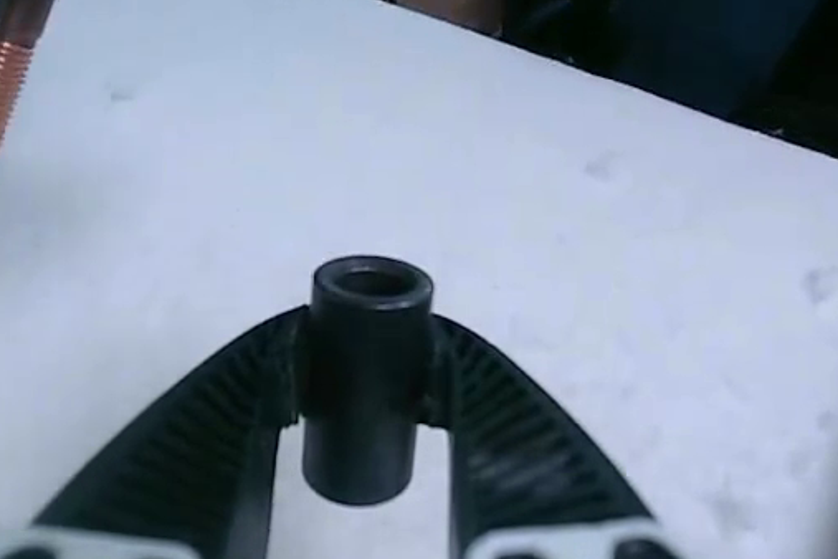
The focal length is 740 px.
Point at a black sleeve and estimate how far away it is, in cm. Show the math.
Location: (371, 394)
Edges: (343, 502), (381, 257)
Apparent span = sqrt((381 - 343)**2 + (502 - 257)**2) = 248 px
Physical span ~ 4.1 cm
Depth = focal length * physical span / apparent span = 740 * 4.1 / 248 = 12.2 cm
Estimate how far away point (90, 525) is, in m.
0.081
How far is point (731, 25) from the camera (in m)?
0.436
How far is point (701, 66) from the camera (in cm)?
45.5
